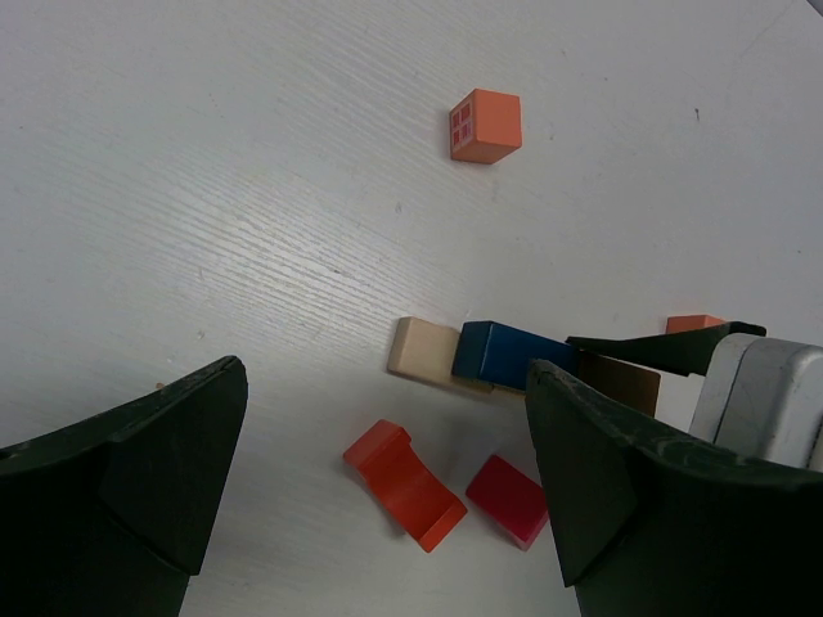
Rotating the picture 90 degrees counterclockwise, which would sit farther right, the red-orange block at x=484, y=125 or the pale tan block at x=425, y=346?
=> the pale tan block
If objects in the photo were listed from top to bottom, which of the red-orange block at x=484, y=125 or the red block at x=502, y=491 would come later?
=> the red block
